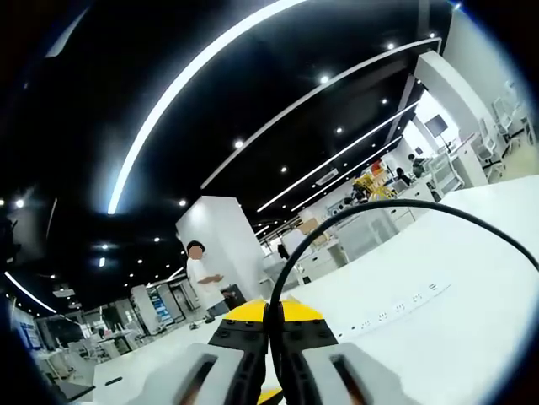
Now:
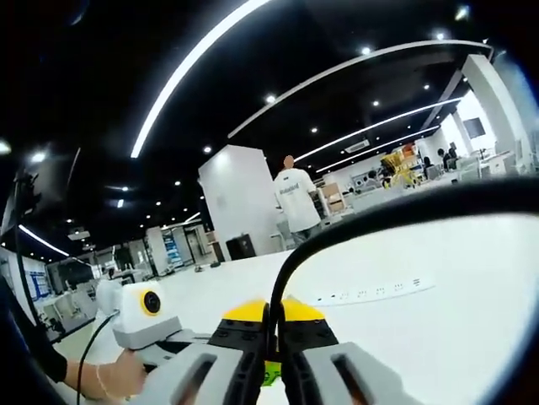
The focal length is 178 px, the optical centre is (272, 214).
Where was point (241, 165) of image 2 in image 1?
[217, 215]
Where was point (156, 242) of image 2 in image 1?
[142, 301]
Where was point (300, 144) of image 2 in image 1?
[272, 186]
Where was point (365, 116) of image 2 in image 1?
[330, 145]
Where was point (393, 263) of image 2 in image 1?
[401, 278]
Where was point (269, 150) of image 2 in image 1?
[243, 197]
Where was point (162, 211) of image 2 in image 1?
[145, 269]
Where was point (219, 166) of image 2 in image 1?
[196, 218]
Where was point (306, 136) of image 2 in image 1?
[276, 176]
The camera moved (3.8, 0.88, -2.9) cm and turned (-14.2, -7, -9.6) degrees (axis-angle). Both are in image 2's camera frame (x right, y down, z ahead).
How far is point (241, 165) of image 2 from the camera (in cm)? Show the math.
Match in image 1: (217, 215)
Lens distortion: small
With the camera's turn undone = (217, 215) rotated by (14.2, 7, 9.6) degrees = (243, 163)
Parallax in x = 243 - 241 = 2 px, too small to triangulate
Depth by eye ≈ 311.4 cm
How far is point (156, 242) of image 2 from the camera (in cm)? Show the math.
Match in image 1: (142, 301)
Lens distortion: too large to triangulate
Depth by eye ≈ 500.0 cm
